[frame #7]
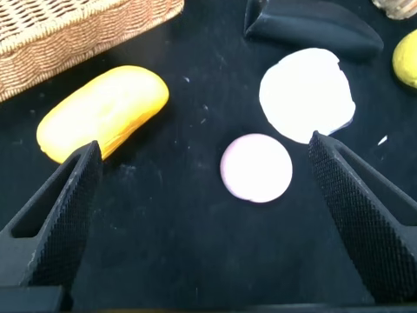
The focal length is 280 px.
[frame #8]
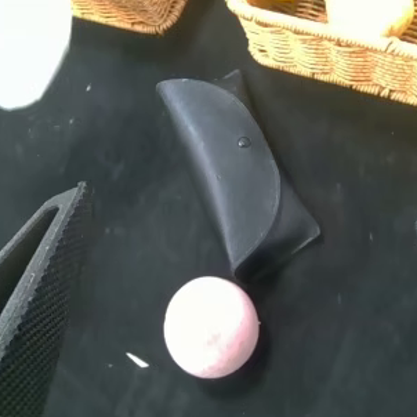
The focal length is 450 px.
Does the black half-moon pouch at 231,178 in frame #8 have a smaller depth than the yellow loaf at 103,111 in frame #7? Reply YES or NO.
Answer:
NO
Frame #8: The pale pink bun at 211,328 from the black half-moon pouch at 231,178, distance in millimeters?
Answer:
roughly 107 mm
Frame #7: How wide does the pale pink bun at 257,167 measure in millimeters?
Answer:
roughly 70 mm
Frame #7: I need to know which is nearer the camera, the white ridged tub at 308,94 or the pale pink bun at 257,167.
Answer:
the pale pink bun
